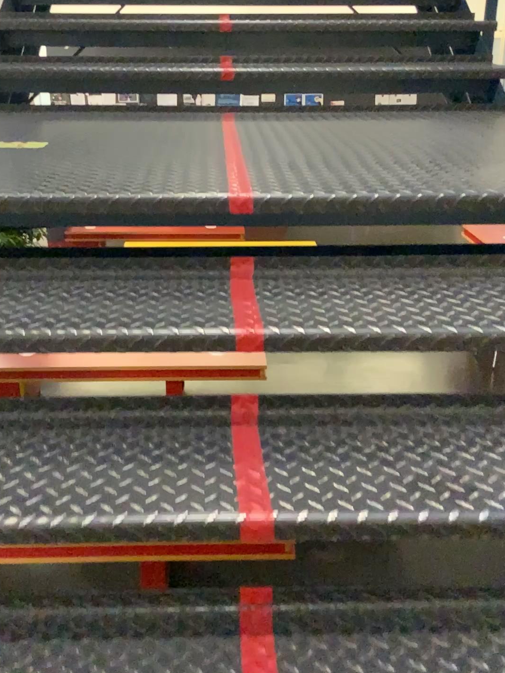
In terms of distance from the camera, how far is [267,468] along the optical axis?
48.1 inches

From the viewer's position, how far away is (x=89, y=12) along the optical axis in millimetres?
3214

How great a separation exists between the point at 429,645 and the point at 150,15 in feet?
9.61

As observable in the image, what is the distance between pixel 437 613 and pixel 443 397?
388 millimetres

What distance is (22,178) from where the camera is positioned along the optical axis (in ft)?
5.41

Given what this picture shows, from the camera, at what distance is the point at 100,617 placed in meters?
1.14

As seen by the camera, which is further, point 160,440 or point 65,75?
point 65,75

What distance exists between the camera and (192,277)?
1502mm

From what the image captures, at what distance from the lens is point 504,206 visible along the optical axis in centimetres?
156

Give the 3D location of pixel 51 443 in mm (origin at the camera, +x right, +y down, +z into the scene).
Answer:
(-337, 180, 1263)

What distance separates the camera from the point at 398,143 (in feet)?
6.89

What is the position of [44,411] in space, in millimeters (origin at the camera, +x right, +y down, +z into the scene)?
(-368, 133, 1328)

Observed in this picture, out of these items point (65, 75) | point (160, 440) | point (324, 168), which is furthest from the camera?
point (65, 75)

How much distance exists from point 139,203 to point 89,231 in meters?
0.12

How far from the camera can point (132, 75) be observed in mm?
2855

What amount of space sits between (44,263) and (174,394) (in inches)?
17.0

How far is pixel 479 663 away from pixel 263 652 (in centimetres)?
30

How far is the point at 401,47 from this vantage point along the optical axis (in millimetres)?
3117

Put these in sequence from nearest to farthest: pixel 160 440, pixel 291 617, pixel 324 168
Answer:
pixel 291 617, pixel 160 440, pixel 324 168

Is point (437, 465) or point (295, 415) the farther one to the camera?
point (295, 415)

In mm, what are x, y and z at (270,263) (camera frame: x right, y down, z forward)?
(38, -154, 1571)

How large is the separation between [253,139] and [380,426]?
1101 millimetres
